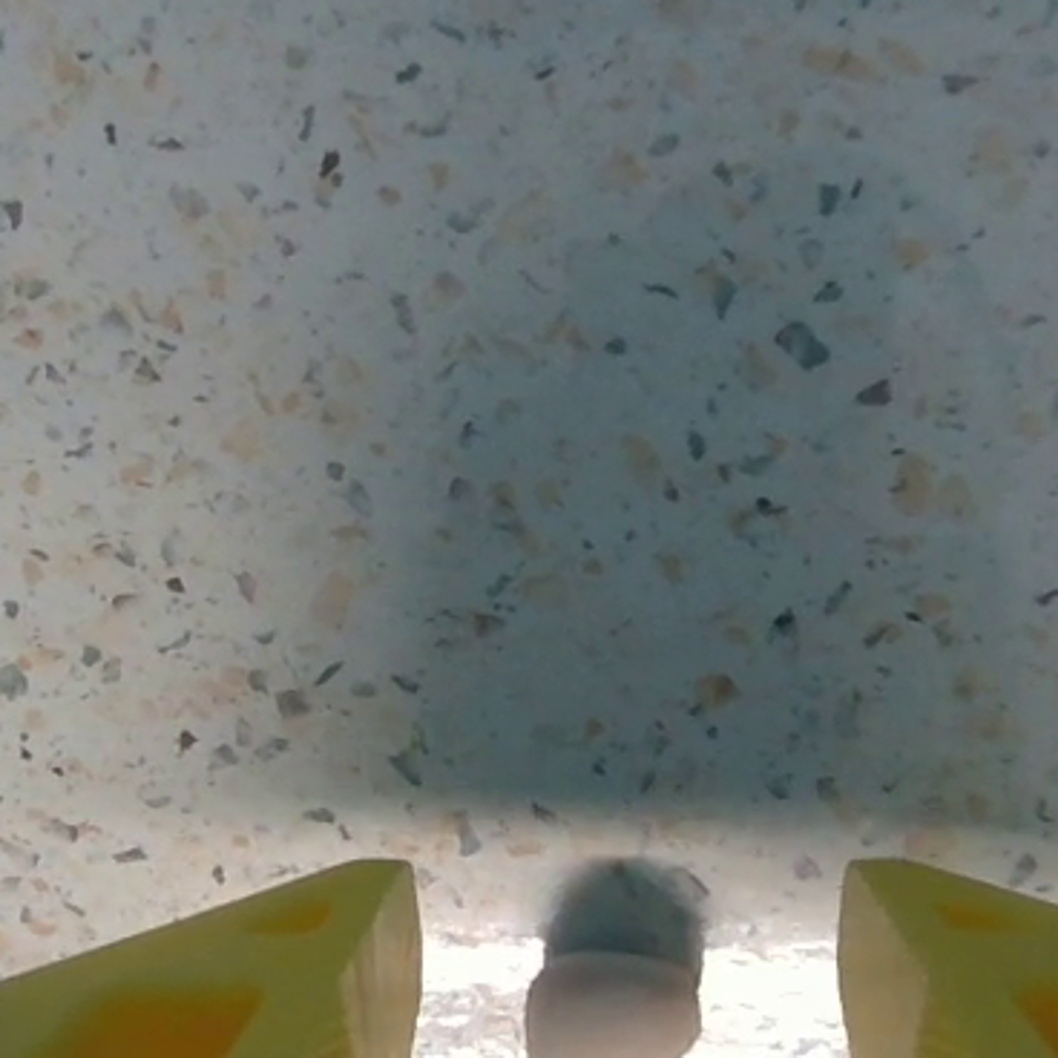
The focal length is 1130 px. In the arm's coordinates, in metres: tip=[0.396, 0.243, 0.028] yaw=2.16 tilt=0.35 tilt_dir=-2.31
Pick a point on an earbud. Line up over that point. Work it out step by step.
Earbud: at (613, 1019)
Where the gripper would land: (640, 840)
Offset right in the picture ≈ -0.003 m
Offset up in the picture ≈ -0.015 m
Picture right, in the arm's axes = (cos(yaw), sin(yaw)) = (cos(2.16), sin(2.16)) = (-0.556, 0.831)
Picture up, in the arm's axes = (-sin(yaw), cos(yaw)) = (-0.831, -0.556)
Move = offset right × picture right + offset up × picture up = -0.003 × (-0.556, 0.831) + (-0.015) × (-0.831, -0.556) = (0.014, 0.006) m
New position = tip + move = (0.396, 0.243) + (0.014, 0.006) = (0.410, 0.249) m
Length of the move = √(0.014² + 0.006²) = 0.015 m
Lined up already (within 0.02 m)? 0.015 < 0.02, so yes
